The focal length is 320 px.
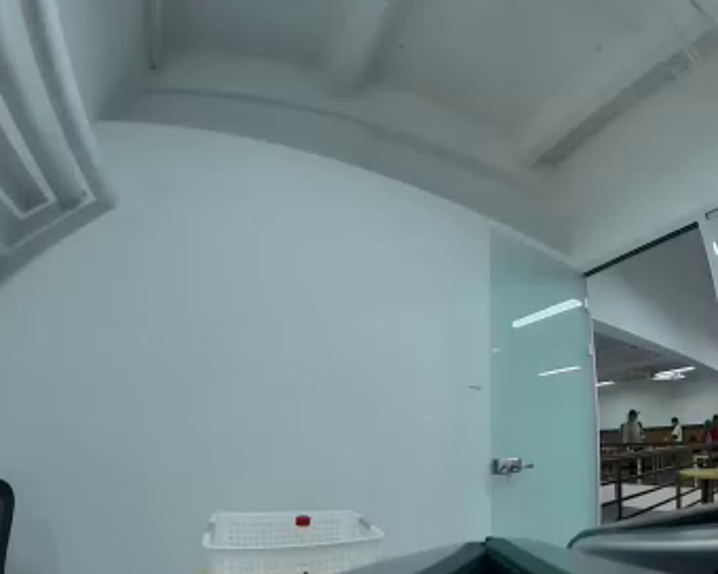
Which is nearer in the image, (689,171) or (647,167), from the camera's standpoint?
(689,171)

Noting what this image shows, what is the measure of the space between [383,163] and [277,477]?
2072 mm

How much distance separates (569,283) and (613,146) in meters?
1.413

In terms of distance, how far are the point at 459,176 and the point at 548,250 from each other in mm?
940

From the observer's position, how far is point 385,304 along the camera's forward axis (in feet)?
5.683

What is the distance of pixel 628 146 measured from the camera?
6.886 ft

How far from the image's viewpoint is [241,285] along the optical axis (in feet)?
5.311

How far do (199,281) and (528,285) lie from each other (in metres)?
1.925

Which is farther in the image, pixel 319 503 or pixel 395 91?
pixel 395 91

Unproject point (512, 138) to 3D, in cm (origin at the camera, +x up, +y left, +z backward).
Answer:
(150.8, -132.3, -285.1)

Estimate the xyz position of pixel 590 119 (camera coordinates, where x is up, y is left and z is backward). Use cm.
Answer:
(169.8, -188.7, -239.7)

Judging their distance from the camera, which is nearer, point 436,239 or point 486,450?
point 486,450

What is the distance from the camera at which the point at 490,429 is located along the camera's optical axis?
1552 millimetres

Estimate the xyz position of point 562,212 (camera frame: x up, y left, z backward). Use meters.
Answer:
(0.807, -1.789, -2.623)

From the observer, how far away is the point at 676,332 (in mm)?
2535

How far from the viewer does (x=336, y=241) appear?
71.58 inches

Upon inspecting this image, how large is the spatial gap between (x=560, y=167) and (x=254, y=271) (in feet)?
9.533

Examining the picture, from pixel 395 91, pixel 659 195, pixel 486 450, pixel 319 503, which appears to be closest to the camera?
pixel 319 503

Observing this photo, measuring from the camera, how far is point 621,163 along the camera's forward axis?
2.126 m

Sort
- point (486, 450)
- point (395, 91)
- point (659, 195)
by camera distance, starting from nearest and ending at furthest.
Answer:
1. point (486, 450)
2. point (659, 195)
3. point (395, 91)

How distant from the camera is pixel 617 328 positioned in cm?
237.7

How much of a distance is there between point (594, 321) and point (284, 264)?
2528 mm

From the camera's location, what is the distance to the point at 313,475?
1315 mm
